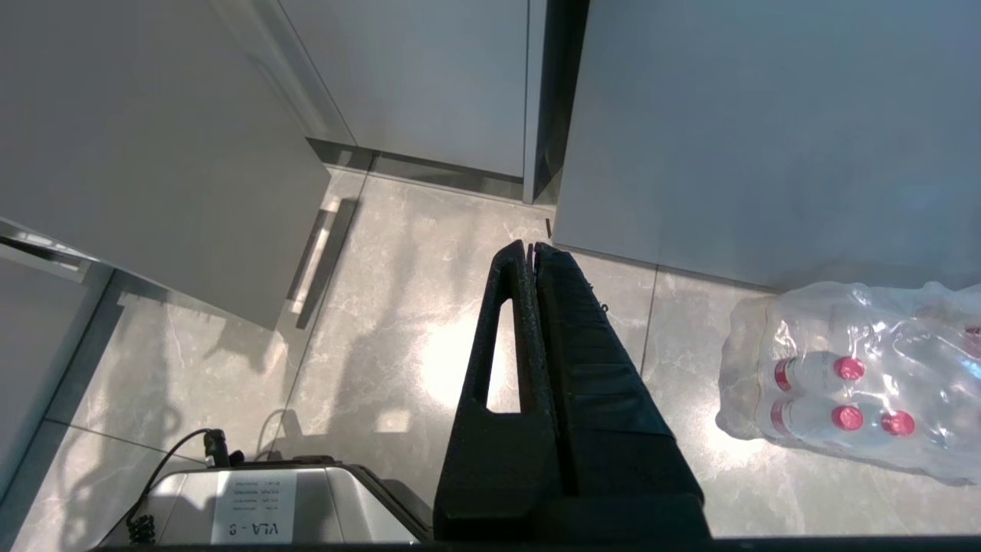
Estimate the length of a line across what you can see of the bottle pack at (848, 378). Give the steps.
Physical size ≈ 23.7 cm
Opposite edges: (848, 284), (848, 458)
Apparent size = 458 − 284 = 174 px
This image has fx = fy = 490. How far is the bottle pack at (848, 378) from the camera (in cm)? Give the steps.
Distance from the camera = focal length × physical size / apparent size = 490 × 23.7 / 174 = 66.7 cm
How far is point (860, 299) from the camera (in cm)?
66.5
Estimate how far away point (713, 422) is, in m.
0.796
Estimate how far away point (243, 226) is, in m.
0.678
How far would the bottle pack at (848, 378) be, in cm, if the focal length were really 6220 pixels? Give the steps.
Distance from the camera = focal length × physical size / apparent size = 6220 × 23.7 / 174 = 847.2 cm
